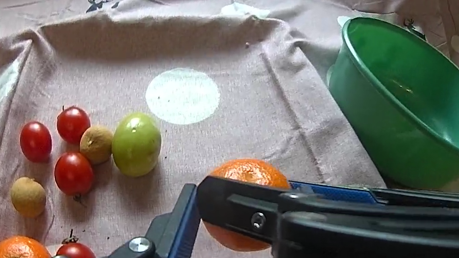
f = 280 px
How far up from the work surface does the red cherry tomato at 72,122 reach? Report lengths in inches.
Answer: Roughly 0.9 inches
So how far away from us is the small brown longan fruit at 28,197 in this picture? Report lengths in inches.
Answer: Roughly 5.0 inches
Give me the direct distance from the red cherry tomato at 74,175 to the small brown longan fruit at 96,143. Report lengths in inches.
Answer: Roughly 1.1 inches
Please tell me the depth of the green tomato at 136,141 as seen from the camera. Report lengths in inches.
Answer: Roughly 6.6 inches
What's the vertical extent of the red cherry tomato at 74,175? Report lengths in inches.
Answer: Roughly 0.9 inches
